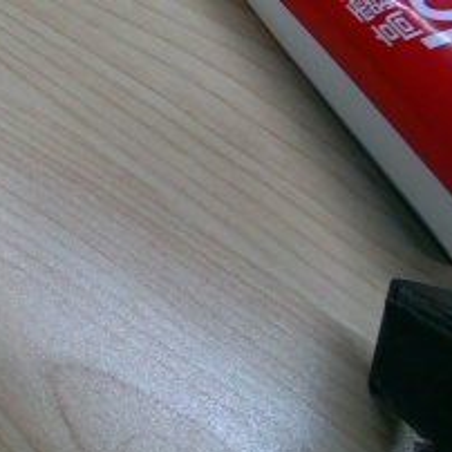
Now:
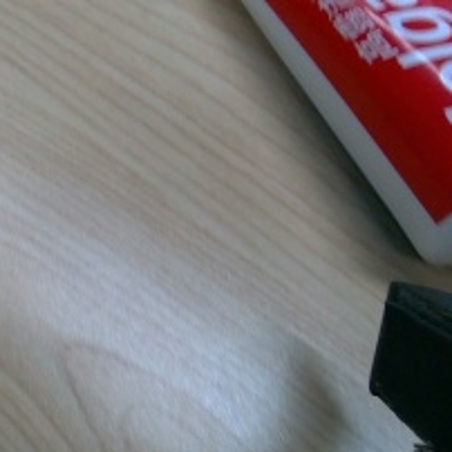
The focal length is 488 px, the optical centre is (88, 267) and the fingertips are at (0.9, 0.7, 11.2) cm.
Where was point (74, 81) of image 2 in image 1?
[64, 77]
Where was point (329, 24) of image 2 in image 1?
[341, 7]
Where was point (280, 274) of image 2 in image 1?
[296, 282]
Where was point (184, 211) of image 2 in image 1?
[186, 214]
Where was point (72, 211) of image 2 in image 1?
[62, 216]
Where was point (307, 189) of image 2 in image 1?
[321, 189]
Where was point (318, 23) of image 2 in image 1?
[329, 7]
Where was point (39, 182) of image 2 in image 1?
[25, 184]
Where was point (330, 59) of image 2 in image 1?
[342, 45]
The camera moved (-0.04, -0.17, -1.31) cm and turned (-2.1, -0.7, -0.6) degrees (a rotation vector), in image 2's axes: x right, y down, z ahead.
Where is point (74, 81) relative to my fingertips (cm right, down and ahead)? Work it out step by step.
In image 1: (64, 77)
Lens distortion: small
Corrected for the turn = (64, 77) rotated by (2.1, 0.7, 0.6) degrees = (72, 56)
Disparity in y = 56 − 81 = -25 px
Pixels from centre = 56 − 267 = -211 px
Depth = (focal length × move down − pixels from centre × move ahead) ÷ disparity = (488 × (-0.17) − (-211) × (-1.31)) ÷ (-25) = (-82.96 − 276.41) ÷ (-25) = -359.37 ÷ (-25) = 14.4 cm
Right of the camera = (x − centre x) × depth ÷ focal length = (74 − 88) × 14.4 ÷ 488 = -0.4 cm
Down from the camera = (y − centre y) × depth ÷ focal length = (81 − 267) × 14.4 ÷ 488 = -5.5 cm
Offset = (right, down, depth) − fingertips = (-0.4, -5.5, 14.4) − (0.9, 0.7, 11.2) = (-1.3, -6.2, 3.2) cm
Between the fingers? no
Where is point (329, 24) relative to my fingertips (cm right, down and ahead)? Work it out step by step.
In image 1: (341, 7)
Lens distortion: small
Corrected for the turn = (341, 7) rotated by (2.1, 0.7, 0.6) degrees = (357, -15)
Disparity in y = -15 − 24 = -39 px
Pixels from centre = -15 − 267 = -282 px
Depth = (focal length × move down − pixels from centre × move ahead) ÷ disparity = (488 × (-0.17) − (-282) × (-1.31)) ÷ (-39) = (-82.96 − 369.42) ÷ (-39) = -452.38 ÷ (-39) = 11.6 cm
Right of the camera = (x − centre x) × depth ÷ focal length = (329 − 88) × 11.6 ÷ 488 = 5.7 cm
Down from the camera = (y − centre y) × depth ÷ focal length = (24 − 267) × 11.6 ÷ 488 = -5.8 cm
Offset = (right, down, depth) − fingertips = (5.7, -5.8, 11.6) − (0.9, 0.7, 11.2) = (4.8, -6.5, 0.4) cm
Between the fingers? no
